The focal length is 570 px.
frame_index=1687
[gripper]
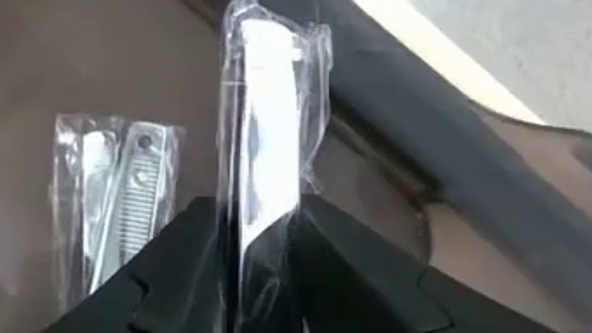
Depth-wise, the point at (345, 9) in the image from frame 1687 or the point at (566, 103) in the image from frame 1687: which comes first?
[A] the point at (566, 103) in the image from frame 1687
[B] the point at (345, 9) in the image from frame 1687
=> [B] the point at (345, 9) in the image from frame 1687
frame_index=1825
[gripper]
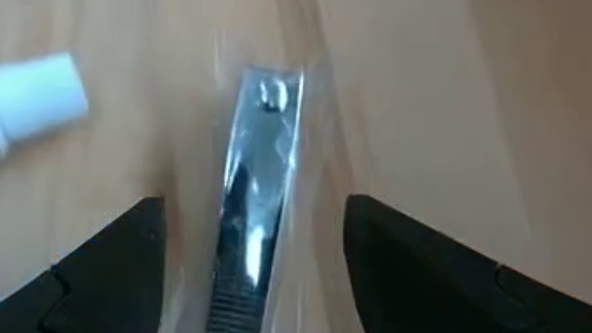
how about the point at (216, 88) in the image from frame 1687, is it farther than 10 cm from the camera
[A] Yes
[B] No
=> [A] Yes
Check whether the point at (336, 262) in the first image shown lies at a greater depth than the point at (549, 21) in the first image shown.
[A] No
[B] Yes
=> [A] No
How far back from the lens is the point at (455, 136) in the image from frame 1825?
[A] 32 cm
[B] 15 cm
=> [B] 15 cm
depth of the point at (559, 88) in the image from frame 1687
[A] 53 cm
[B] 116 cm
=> [B] 116 cm
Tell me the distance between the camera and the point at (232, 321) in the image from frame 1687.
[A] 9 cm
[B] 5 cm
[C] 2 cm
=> [A] 9 cm
